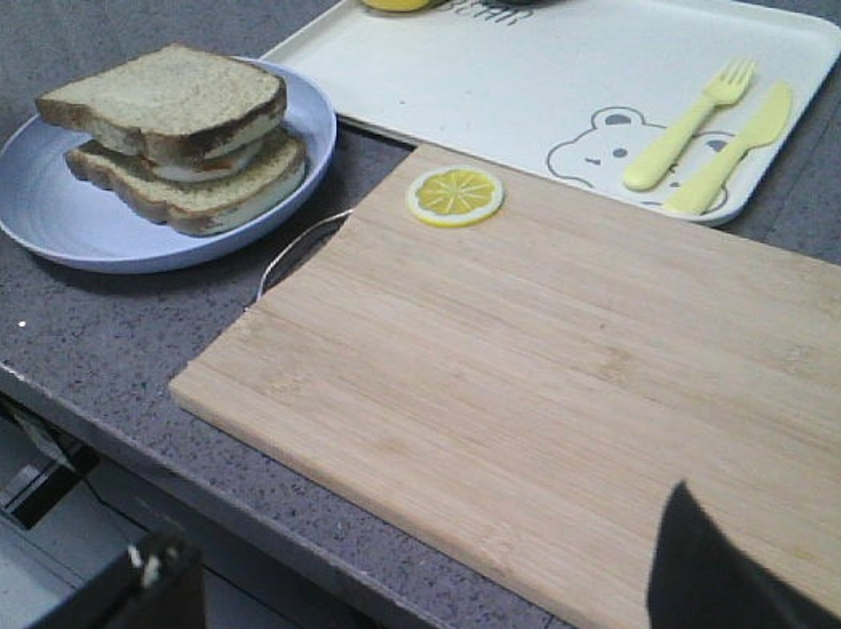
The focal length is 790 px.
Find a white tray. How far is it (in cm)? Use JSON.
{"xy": [539, 79], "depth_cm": 58.3}
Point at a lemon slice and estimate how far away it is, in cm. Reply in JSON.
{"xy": [454, 196], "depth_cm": 47.2}
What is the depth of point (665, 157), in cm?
49.6
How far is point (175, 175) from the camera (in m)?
0.490
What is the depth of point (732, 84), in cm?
54.4
